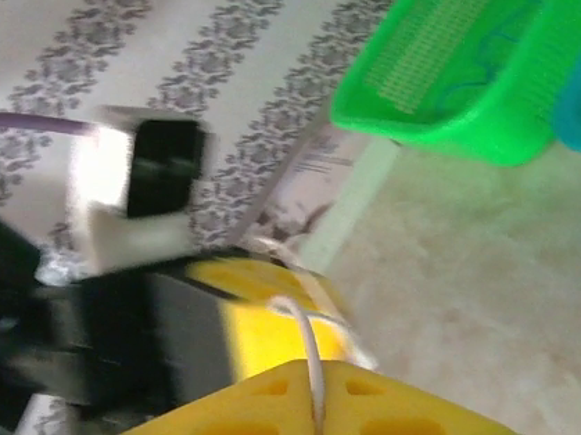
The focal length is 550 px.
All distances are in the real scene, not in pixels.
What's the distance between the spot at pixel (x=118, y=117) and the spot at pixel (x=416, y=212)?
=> Around 37.0 centimetres
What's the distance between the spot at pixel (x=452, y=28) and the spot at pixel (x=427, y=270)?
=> Around 30.4 centimetres
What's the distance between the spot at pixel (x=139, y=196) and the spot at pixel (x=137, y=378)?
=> Around 7.0 centimetres
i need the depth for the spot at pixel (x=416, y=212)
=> Around 52.7 centimetres
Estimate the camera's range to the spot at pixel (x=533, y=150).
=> Around 42.7 centimetres
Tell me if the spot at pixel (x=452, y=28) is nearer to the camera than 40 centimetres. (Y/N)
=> N
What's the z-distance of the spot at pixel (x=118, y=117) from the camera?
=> Around 21.2 centimetres
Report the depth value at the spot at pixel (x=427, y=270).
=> Around 47.0 centimetres
